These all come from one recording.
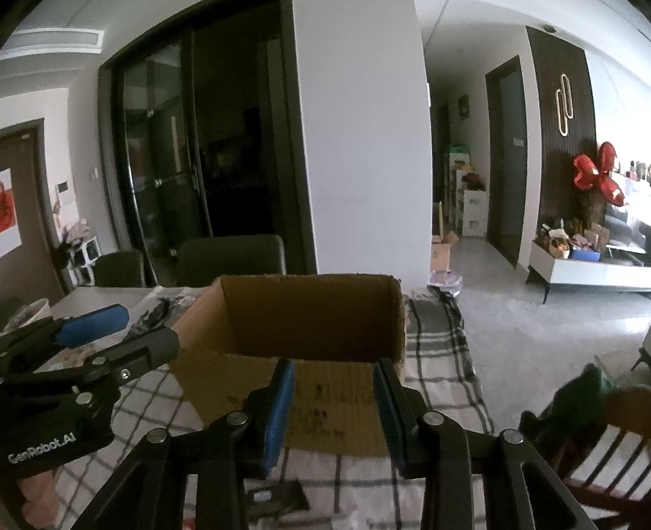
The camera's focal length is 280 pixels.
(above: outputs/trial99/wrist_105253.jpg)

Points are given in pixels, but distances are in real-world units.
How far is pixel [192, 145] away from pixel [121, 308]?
About 5.3ft

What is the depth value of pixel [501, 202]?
About 8.7ft

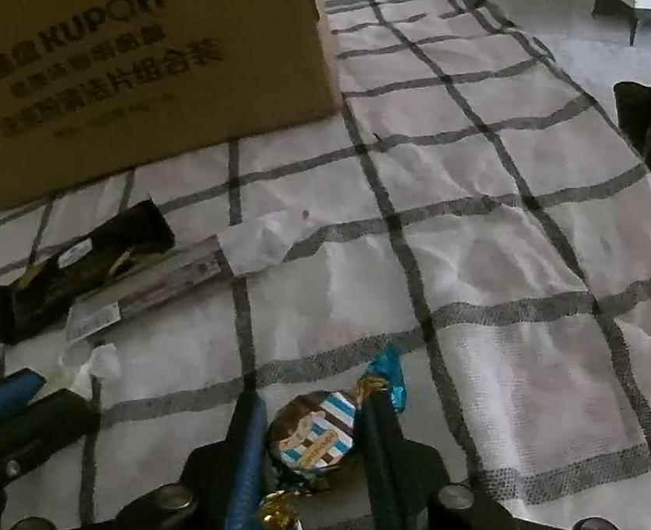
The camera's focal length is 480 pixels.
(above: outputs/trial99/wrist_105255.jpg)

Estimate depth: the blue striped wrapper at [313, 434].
About 0.4ft

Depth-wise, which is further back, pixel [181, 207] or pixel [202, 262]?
Pixel [181, 207]

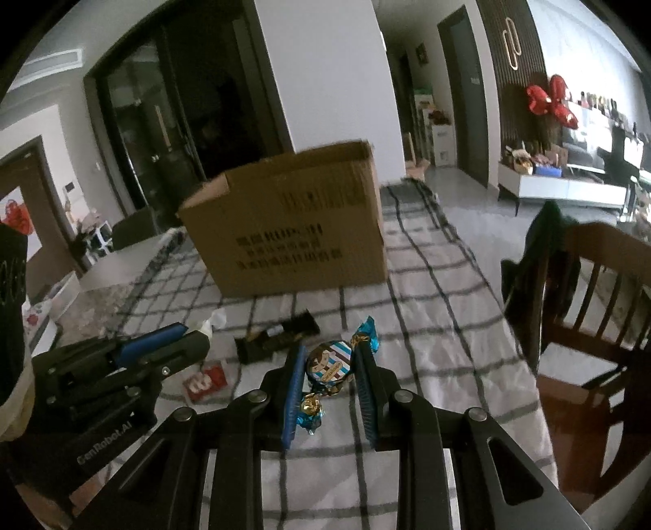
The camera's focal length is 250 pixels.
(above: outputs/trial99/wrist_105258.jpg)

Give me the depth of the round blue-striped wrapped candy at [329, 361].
About 0.4ft

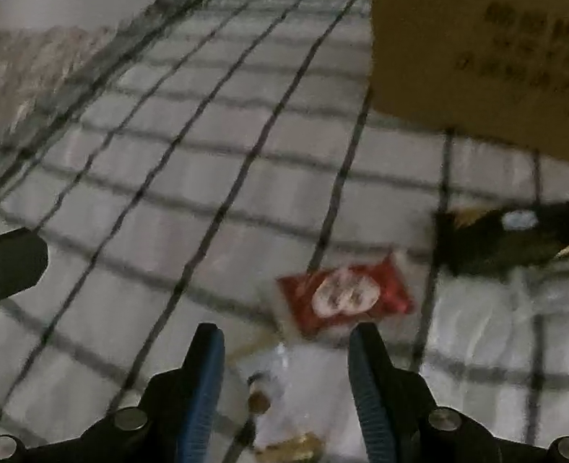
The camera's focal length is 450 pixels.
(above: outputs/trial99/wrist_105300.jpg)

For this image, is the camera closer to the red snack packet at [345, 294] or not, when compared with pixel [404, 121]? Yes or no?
Yes

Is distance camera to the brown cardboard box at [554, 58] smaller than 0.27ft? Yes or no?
No

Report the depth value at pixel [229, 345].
About 0.6ft

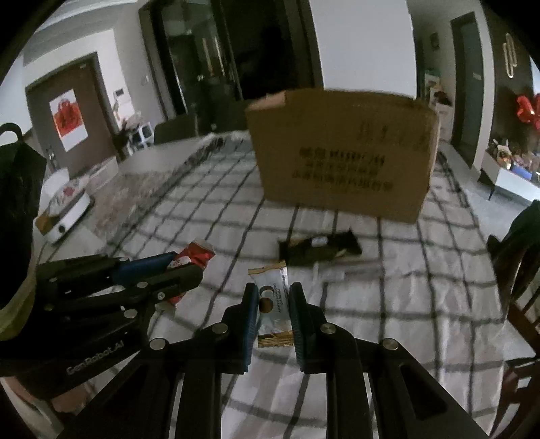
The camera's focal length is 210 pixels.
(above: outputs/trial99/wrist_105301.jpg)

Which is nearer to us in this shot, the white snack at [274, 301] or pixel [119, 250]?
The white snack at [274, 301]

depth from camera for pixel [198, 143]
About 2.3ft

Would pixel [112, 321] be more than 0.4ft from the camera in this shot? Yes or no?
No

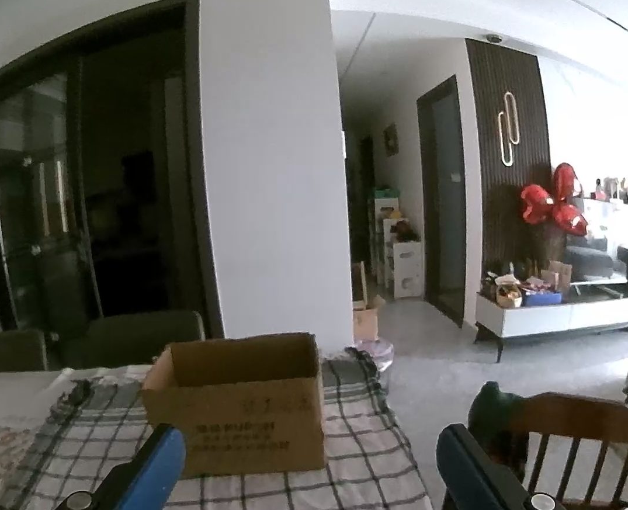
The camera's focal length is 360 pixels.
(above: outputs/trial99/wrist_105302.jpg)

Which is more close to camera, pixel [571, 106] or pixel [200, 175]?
Pixel [200, 175]

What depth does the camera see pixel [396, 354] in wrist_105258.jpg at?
About 0.7ft

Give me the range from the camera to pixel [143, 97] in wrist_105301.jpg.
About 5.0ft

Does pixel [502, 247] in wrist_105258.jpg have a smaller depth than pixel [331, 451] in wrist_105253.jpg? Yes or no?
No

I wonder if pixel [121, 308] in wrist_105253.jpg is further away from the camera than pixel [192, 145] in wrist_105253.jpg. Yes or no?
No

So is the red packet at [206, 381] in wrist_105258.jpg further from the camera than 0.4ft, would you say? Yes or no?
Yes

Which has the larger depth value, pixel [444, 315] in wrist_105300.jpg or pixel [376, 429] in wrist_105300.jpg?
Pixel [444, 315] in wrist_105300.jpg

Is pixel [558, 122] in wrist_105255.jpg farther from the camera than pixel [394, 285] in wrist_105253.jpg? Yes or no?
No

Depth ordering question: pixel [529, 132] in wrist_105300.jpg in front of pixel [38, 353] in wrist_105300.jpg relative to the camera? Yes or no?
No

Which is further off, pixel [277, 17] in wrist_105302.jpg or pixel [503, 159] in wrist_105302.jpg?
Pixel [503, 159] in wrist_105302.jpg

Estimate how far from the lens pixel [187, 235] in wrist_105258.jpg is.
About 2.1ft

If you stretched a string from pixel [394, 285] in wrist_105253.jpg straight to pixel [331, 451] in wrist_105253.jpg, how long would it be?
About 0.6ft

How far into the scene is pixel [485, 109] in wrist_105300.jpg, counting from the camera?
About 0.8ft

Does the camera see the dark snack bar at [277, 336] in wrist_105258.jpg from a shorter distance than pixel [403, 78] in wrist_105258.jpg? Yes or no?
Yes

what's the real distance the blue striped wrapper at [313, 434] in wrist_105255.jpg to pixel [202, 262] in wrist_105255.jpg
About 0.3ft

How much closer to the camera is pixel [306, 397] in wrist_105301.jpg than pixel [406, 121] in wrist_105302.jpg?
11.8ft

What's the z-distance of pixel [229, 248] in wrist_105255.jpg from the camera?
About 0.5ft

